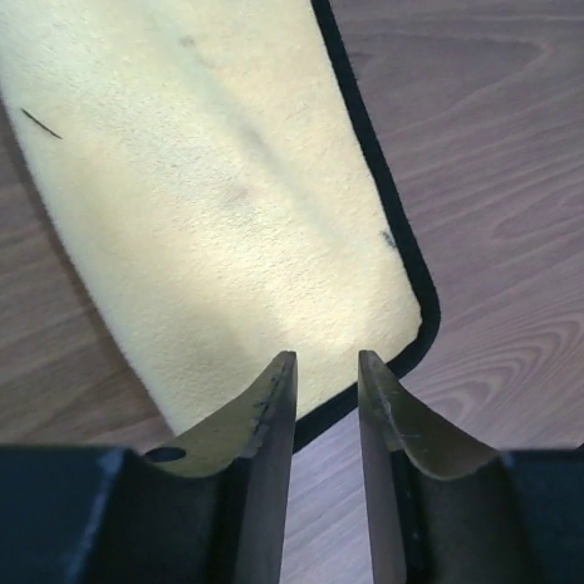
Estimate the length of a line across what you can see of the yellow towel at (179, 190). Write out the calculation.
Physical size ~ 13.3 cm
Edge pixels: (60, 235), (350, 127)
Size in the image = sqrt((350 - 60)**2 + (235 - 127)**2) = 309 px
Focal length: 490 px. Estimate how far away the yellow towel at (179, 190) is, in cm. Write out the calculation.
Distance = focal length * physical size / size in the image = 490 * 13.3 / 309 = 21.1 cm
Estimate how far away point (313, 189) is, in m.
0.219
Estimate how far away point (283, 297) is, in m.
0.210
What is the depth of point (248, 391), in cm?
10.8
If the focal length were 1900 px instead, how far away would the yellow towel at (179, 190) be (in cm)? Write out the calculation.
Distance = focal length * physical size / size in the image = 1900 * 13.3 / 309 = 81.8 cm
